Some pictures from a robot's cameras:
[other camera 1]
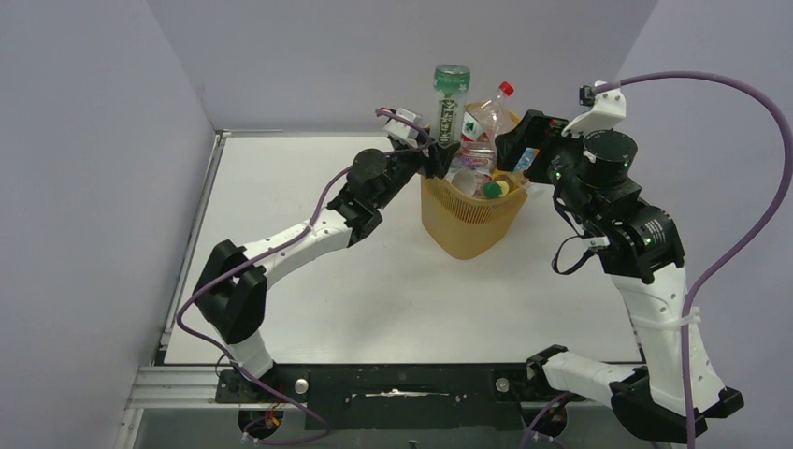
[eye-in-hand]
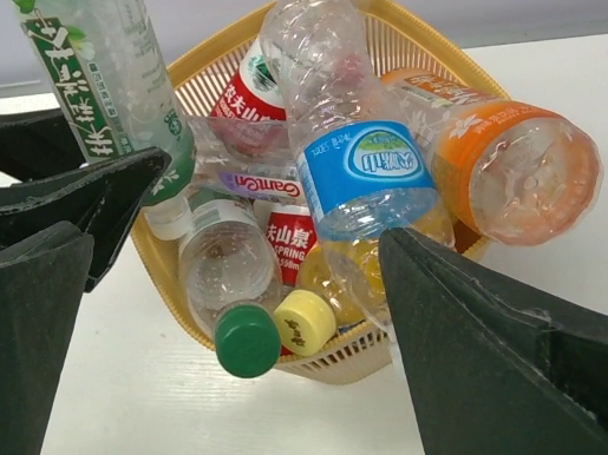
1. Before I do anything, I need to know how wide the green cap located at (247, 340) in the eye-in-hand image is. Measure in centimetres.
3.1 cm
